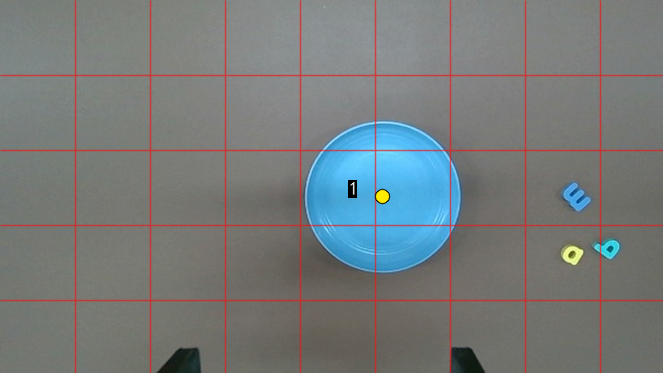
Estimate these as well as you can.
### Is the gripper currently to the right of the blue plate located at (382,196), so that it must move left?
no

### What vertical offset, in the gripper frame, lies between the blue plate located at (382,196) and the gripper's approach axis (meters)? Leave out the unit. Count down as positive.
-0.029

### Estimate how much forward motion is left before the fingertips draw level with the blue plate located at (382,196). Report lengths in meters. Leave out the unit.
0.400

